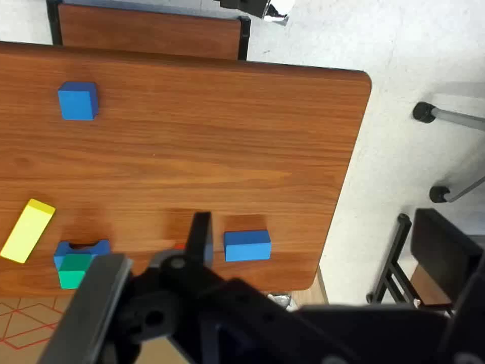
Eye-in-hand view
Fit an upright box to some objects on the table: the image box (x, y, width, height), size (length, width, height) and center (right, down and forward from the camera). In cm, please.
- blue cube: [58, 81, 40, 40], [3.1, 3.0, 3.2], [-15.8, -8.1, 36.8] cm

